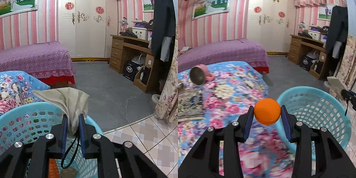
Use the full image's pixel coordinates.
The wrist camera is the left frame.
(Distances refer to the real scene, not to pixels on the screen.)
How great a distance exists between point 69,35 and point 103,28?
2.857 ft

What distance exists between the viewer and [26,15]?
1865 millimetres

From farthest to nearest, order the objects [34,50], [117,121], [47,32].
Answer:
1. [47,32]
2. [34,50]
3. [117,121]

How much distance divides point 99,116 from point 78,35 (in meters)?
1.965

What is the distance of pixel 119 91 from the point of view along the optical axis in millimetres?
1337

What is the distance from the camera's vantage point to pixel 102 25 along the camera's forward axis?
7.266ft

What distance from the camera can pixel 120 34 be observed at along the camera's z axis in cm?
177.8

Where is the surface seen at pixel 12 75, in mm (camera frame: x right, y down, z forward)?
(-346, -66, 370)

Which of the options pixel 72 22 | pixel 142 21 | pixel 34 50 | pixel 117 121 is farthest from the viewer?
pixel 72 22

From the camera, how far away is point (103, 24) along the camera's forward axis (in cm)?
220.5

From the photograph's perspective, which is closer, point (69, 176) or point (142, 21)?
point (69, 176)

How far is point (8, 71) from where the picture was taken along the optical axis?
399mm

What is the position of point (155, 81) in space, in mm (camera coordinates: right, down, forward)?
(1006, -108, 1310)

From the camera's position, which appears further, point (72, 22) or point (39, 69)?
point (72, 22)

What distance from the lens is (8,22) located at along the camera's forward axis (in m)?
1.728

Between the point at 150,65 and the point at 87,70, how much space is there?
1148 mm

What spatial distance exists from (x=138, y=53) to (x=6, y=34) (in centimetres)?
329.9

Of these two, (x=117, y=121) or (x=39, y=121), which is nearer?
(x=39, y=121)

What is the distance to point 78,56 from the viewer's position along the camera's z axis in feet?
7.910

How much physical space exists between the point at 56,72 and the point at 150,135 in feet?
3.609

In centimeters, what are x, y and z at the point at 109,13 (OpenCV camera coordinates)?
(60.2, -193.1, 210.0)

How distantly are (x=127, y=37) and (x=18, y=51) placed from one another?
1725 mm

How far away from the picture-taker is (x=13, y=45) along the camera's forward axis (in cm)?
212.2
